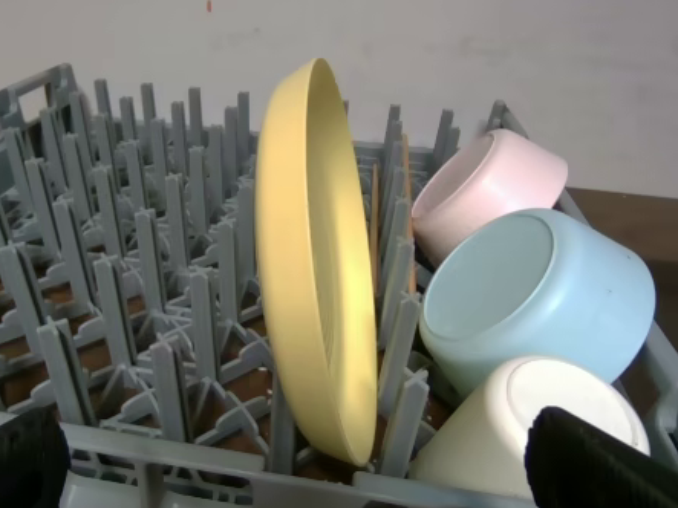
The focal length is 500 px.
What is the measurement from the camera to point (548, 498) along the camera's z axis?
0.289 ft

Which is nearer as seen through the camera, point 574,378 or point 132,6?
point 574,378

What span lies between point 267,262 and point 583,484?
10.5 centimetres

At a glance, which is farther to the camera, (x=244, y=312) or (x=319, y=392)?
(x=244, y=312)

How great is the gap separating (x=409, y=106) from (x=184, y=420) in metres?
0.45

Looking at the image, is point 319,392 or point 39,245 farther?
point 39,245

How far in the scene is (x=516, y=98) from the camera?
566 millimetres

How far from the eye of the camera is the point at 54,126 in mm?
488

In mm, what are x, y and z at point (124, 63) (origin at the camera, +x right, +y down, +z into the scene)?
(-252, -224, 562)

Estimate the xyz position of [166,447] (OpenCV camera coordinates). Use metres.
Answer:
(-0.057, 0.064, 0.157)

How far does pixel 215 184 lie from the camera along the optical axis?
1.626 ft

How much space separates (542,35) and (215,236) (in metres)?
0.40

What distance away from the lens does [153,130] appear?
1.596 feet

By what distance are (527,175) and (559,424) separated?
0.867 ft

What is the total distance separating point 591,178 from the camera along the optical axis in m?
0.61

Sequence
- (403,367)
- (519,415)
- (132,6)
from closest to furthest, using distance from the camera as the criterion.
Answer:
1. (519,415)
2. (403,367)
3. (132,6)

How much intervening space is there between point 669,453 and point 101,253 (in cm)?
38.0

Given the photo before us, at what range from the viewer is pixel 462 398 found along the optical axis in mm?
268

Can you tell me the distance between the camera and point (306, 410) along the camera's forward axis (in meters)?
0.17

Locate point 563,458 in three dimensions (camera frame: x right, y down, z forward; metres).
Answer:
(0.036, 0.033, 0.084)

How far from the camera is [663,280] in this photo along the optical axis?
455 millimetres

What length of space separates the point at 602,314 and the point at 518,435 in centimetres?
8.0

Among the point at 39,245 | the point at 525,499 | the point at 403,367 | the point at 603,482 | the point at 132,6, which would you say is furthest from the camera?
the point at 132,6
